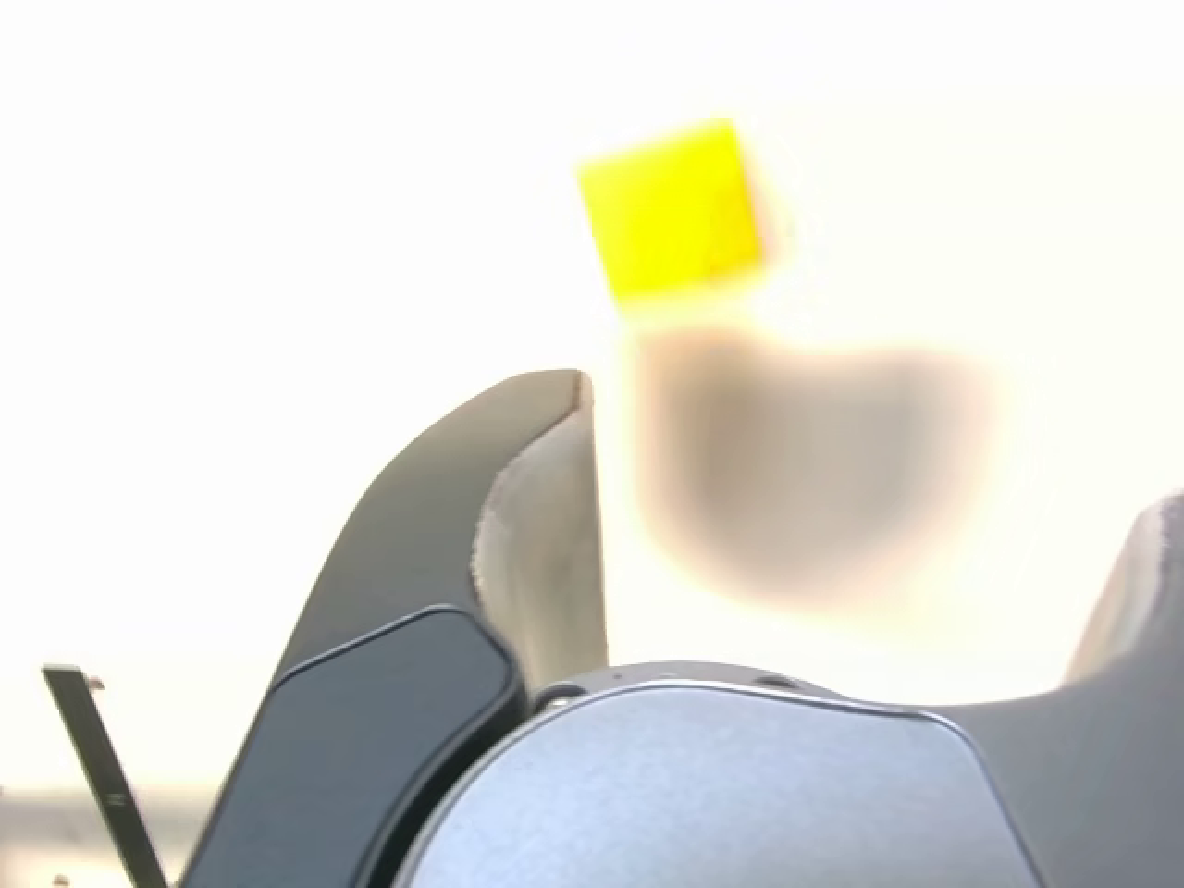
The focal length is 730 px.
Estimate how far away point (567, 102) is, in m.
0.204
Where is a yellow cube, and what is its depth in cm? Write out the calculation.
Position in the image: (670, 208)
Opposite edges: (595, 236), (749, 192)
Size in the image = √((749 − 595)² + (236 − 192)²) = 160 px
Actual size ≈ 4.7 cm
Distance = focal length × actual size / size in the image = 730 × 4.7 / 160 = 21.4 cm
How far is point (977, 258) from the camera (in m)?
0.209
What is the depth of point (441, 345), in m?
0.239
